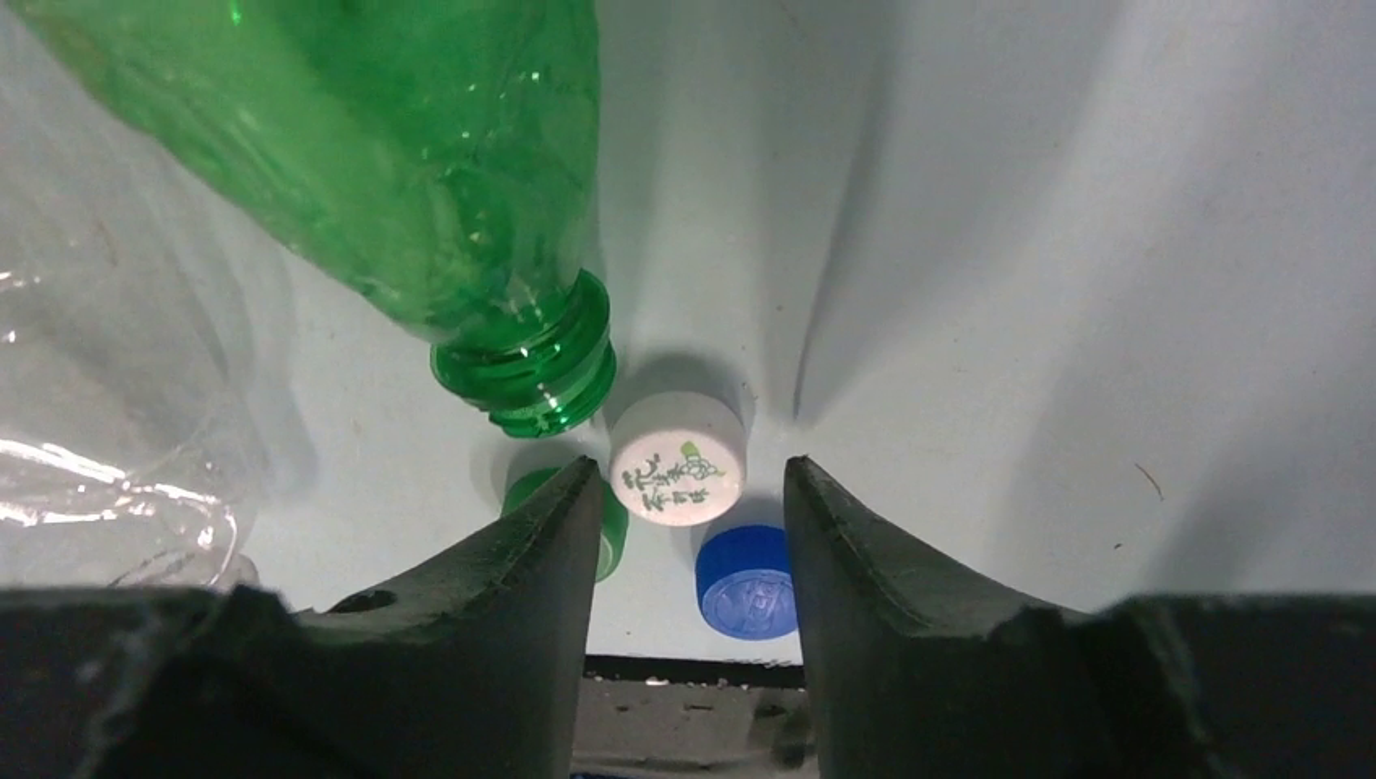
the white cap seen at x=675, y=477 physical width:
28 millimetres
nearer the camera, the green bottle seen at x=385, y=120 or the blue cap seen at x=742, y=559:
the green bottle
